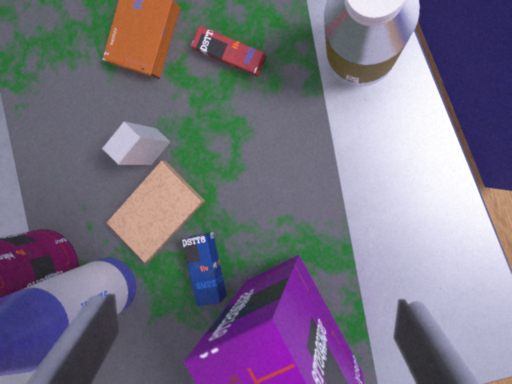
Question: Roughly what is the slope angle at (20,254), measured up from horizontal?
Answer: 90 deg

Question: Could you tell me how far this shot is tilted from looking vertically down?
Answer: 11 deg

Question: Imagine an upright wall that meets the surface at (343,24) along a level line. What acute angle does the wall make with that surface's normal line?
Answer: 60 deg

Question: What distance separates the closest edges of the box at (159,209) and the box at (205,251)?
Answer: 1 cm

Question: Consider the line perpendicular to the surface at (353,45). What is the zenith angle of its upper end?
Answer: 60 deg

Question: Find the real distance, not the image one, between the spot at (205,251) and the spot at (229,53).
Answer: 16 cm

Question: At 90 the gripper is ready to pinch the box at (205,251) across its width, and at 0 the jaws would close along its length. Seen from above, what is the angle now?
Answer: 77 deg

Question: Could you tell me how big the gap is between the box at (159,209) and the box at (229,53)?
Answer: 9 cm

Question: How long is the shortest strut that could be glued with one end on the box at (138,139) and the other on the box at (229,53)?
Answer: 7 cm

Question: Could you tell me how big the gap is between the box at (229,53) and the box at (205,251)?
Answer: 13 cm

